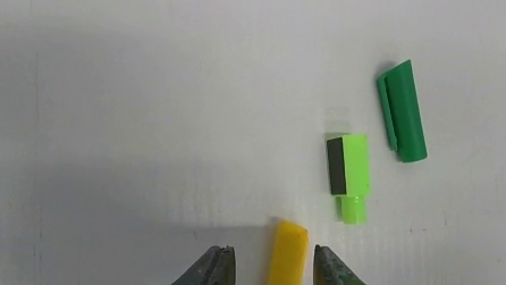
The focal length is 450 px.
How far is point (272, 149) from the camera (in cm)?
16.8
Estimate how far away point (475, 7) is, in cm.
21.1
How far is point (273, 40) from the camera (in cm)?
16.8
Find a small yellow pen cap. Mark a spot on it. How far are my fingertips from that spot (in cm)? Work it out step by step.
Where the fingertips would meet: pixel (273, 256), depth ≈ 14.9 cm
Small yellow pen cap: pixel (291, 237), depth ≈ 16.1 cm
Forward = object depth − fingertip depth = 16.1 − 14.9 = 1.2 cm
Right of the fingertips ≈ 0.6 cm
Down from the fingertips ≈ -0.5 cm
Distance = √(forward² + right² + down²) = √(1.2² + 0.6² + (-0.5)²) = 1.4 cm
